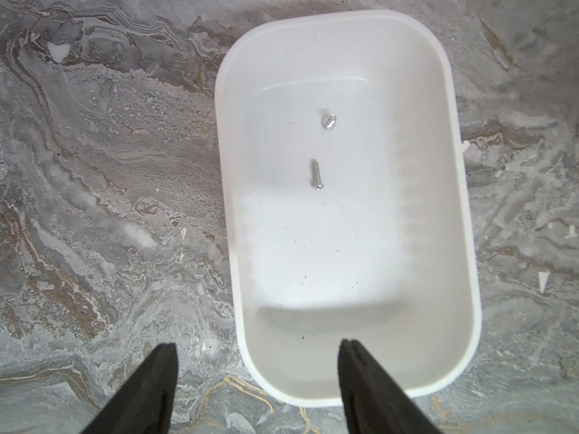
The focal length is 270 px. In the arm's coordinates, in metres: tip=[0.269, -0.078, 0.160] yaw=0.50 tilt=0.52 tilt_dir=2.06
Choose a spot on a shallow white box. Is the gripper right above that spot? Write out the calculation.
Shallow white box: pixel (351, 259)
Spot straight below the gripper: (257, 268)
Error right in the picture ≈ 0.083 m
Error up in the picture ≈ 0.007 m
Picture right, in the arm's axes = (cos(yaw), sin(yaw)) = (cos(0.50), sin(0.50)) = (0.878, 0.479)
Picture up, in the arm's axes = (-sin(yaw), cos(yaw)) = (-0.479, 0.878)
Move = error right × picture right + error up × picture up = 0.083 × (0.878, 0.479) + 0.007 × (-0.479, 0.878) = (0.070, 0.046) m
Goal = tip + move = (0.269, -0.078) + (0.070, 0.046) = (0.339, -0.032) m
Length of the move = √(0.070² + 0.046²) = 0.084 m
Lined up (within 0.02 m)? 0.084 ≥ 0.02, so no
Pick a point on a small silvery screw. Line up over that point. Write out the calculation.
Small silvery screw: pixel (314, 162)
Spot straight below the gripper: (257, 268)
Error right in the picture ≈ 0.050 m
Error up in the picture ≈ 0.088 m
Picture right, in the arm's axes = (cos(yaw), sin(yaw)) = (cos(0.50), sin(0.50)) = (0.878, 0.479)
Picture up, in the arm's axes = (-sin(yaw), cos(yaw)) = (-0.479, 0.878)
Move = error right × picture right + error up × picture up = 0.050 × (0.878, 0.479) + 0.088 × (-0.479, 0.878) = (0.002, 0.101) m
Goal = tip + move = (0.269, -0.078) + (0.002, 0.101) = (0.271, 0.023) m
Length of the move = √(0.002² + 0.101²) = 0.101 m
Lined up to begin with (within 0.02 m)? 0.101 ≥ 0.02, so no
